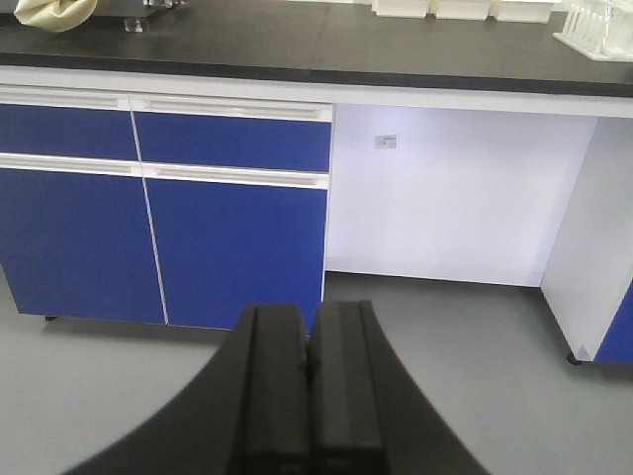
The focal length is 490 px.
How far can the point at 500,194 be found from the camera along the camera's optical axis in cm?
134.4

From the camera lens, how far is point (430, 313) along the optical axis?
4.527 feet

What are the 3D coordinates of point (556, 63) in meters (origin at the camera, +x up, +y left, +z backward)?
(0.292, -0.485, -0.945)

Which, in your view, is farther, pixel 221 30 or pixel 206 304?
pixel 206 304

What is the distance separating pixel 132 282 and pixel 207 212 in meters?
0.291

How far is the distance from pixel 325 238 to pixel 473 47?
0.522 m

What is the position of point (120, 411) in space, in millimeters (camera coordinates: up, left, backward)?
(-442, 415, -1101)

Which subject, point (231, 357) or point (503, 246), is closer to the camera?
point (231, 357)

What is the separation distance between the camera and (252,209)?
104.7 centimetres

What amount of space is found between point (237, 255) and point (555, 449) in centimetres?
79.8

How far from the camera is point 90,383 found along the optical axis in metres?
1.159

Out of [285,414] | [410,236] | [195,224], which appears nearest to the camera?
[285,414]

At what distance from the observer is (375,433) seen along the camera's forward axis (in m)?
0.072

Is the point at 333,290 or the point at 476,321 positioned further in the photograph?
the point at 333,290

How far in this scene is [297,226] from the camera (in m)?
1.058

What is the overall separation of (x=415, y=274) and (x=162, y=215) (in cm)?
81.6

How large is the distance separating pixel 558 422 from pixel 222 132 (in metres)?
0.969

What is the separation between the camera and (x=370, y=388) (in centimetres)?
8.2

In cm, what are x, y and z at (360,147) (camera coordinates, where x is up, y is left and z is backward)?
(18.2, -15.1, -131.7)

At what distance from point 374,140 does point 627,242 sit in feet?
2.040

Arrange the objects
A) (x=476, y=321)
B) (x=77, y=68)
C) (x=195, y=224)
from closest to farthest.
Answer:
(x=77, y=68)
(x=195, y=224)
(x=476, y=321)

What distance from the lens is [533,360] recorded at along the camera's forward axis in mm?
1237

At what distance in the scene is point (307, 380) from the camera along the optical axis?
89mm
